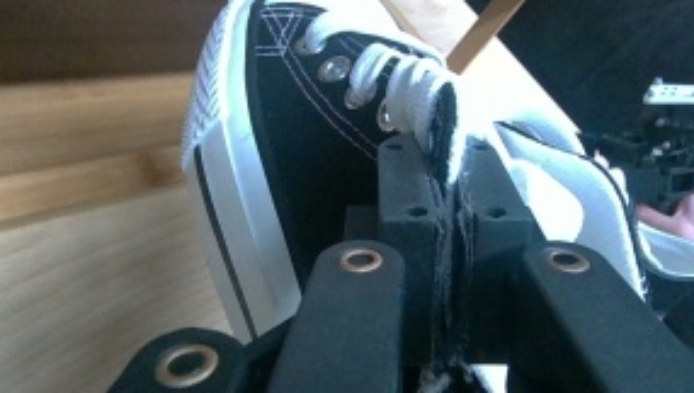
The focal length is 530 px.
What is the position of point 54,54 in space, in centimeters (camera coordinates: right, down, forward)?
(-15.7, -7.7, 28.9)

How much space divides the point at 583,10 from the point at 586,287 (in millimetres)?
1368

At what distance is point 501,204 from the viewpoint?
0.273 ft

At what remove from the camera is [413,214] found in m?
0.08

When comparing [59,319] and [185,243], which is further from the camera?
[185,243]

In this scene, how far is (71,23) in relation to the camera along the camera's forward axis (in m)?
0.31

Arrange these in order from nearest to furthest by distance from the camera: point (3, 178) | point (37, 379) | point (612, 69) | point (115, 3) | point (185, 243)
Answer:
point (37, 379), point (3, 178), point (185, 243), point (115, 3), point (612, 69)

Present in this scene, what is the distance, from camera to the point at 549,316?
63 mm

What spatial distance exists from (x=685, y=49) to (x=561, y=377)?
1.32m

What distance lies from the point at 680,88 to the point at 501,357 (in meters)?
0.40

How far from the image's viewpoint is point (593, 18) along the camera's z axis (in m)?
1.22

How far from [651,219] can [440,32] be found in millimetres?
287

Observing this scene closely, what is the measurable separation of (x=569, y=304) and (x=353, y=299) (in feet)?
0.09

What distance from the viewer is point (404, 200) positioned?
0.09 meters

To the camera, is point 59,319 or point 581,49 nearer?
point 59,319

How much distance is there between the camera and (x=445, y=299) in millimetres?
85

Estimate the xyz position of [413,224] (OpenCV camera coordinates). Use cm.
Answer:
(1.0, 0.4, 8.0)

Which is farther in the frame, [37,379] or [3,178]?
[3,178]

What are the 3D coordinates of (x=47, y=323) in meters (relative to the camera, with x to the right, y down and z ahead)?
(-0.117, 0.049, 0.218)

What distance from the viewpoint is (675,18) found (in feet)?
3.63

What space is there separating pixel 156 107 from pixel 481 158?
0.810ft

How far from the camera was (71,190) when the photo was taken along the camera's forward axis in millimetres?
243

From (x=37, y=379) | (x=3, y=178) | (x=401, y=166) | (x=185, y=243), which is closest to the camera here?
(x=401, y=166)
